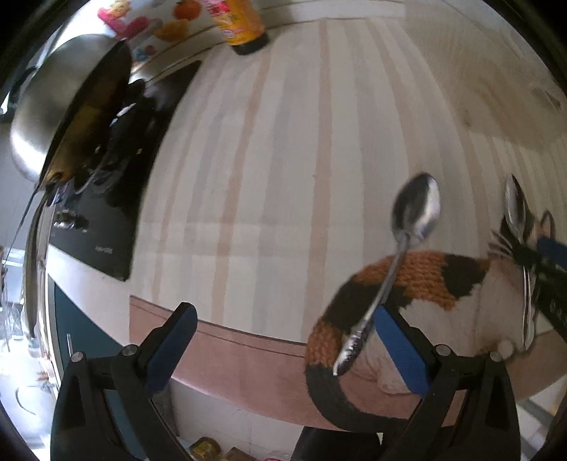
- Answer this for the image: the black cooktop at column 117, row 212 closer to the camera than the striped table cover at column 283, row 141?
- no
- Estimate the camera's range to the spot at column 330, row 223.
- About 164 millimeters.
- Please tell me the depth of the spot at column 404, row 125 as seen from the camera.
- Roughly 158 millimeters from the viewpoint.
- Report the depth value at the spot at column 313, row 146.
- Maybe 180 millimeters.
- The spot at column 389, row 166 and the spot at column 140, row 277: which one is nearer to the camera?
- The spot at column 389, row 166 is in front.
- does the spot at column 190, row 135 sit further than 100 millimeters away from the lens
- yes
